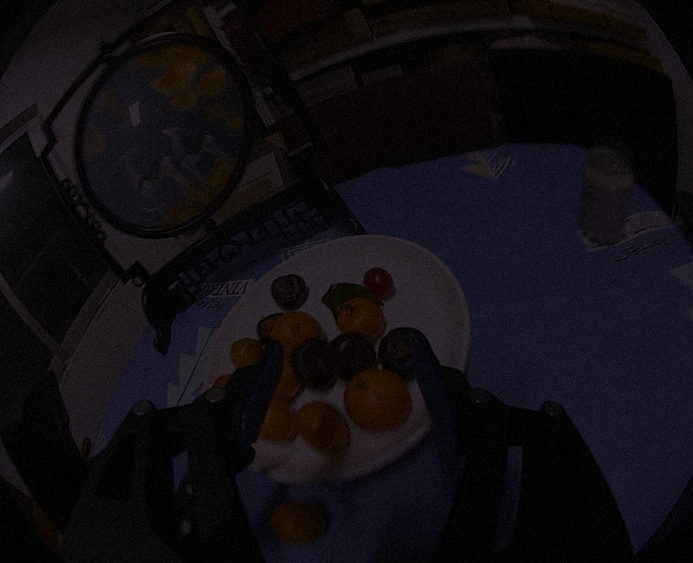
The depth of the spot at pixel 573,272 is 0.189 metres.
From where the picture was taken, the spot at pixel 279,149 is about 0.997 metres away.
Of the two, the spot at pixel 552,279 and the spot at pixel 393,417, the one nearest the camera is the spot at pixel 393,417.
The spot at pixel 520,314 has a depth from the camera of 0.191 metres.
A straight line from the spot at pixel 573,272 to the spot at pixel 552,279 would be 0.029 metres long.
